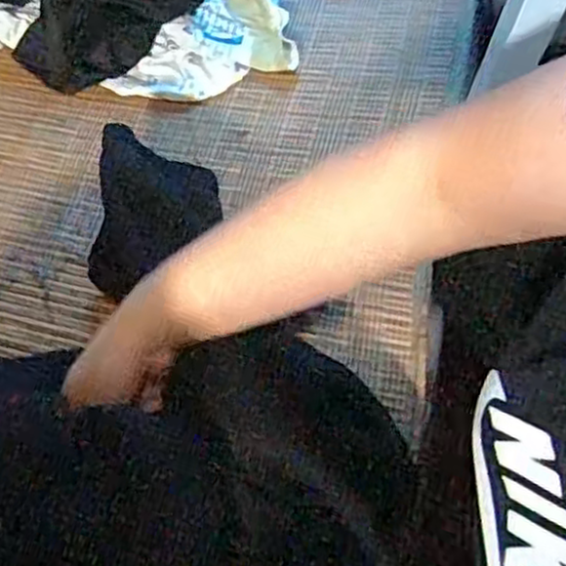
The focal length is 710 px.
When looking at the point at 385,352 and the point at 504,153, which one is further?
the point at 385,352

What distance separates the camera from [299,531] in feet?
1.71

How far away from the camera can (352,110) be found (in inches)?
25.11

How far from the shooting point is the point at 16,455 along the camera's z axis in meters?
0.49

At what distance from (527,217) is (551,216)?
0.01m

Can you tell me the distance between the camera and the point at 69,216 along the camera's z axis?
0.61 meters

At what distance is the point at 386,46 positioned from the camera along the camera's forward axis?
0.66 meters

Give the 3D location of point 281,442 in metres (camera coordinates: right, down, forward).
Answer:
(-0.005, 0.110, 0.537)

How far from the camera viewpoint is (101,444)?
20.07 inches

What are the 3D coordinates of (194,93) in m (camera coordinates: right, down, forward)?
(-0.084, -0.182, 0.652)

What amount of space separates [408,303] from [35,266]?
0.31 meters

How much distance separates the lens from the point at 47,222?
605 mm

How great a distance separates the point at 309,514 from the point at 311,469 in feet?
0.09

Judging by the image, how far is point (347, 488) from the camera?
20.93 inches

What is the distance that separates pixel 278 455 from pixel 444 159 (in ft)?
0.84

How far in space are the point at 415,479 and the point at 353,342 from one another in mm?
100

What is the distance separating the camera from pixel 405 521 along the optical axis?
1.719 feet

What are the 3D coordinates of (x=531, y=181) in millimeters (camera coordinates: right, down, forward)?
(118, -52, 362)
